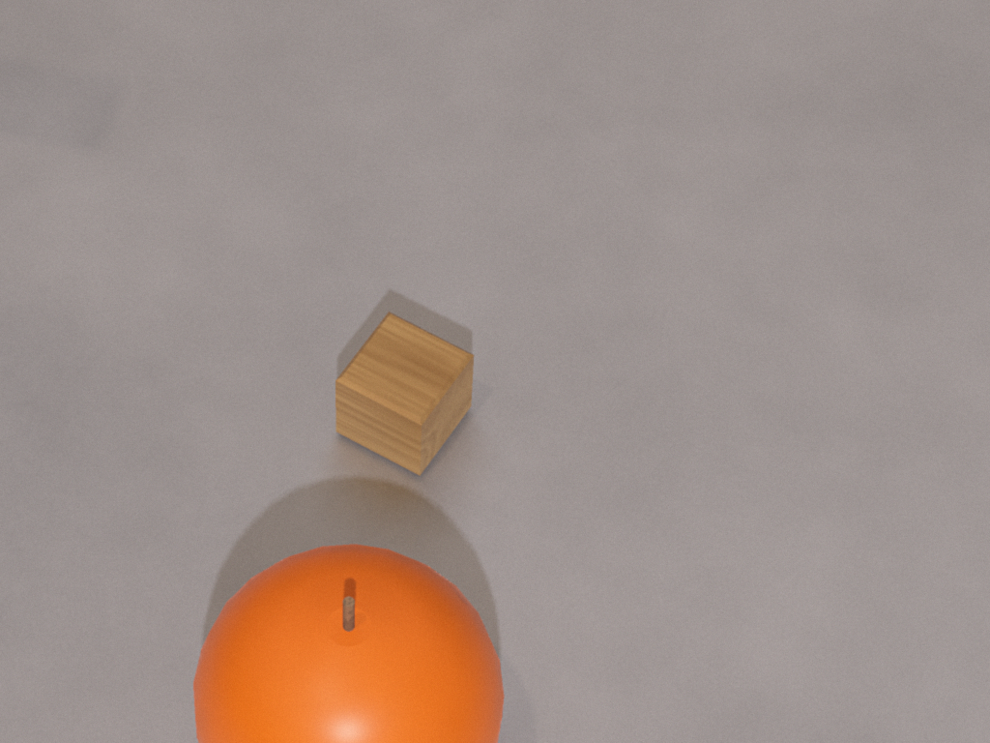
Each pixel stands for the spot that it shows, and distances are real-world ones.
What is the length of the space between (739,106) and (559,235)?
6.4cm

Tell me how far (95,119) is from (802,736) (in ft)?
0.81

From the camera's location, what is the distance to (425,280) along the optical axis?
825 mm

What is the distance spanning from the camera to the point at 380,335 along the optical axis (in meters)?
0.79

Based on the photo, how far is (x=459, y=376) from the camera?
0.78 metres

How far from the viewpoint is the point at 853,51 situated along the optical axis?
0.87 meters

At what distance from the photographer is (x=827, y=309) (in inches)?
32.47

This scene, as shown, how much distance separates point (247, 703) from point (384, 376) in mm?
112

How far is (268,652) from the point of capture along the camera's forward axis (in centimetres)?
69.5

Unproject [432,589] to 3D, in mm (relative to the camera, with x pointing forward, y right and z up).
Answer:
(708, -13, -47)

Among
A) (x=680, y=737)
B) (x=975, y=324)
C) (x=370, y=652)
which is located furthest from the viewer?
(x=975, y=324)

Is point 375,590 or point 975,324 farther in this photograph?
point 975,324

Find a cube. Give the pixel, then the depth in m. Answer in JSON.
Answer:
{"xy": [404, 393], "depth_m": 0.776}

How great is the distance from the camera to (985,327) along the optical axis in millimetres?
823

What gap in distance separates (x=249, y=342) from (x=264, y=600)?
122 millimetres

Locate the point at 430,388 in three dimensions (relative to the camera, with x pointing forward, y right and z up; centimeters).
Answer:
(77.8, -1.5, -0.4)

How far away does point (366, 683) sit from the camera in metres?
0.69

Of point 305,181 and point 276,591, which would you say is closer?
point 276,591
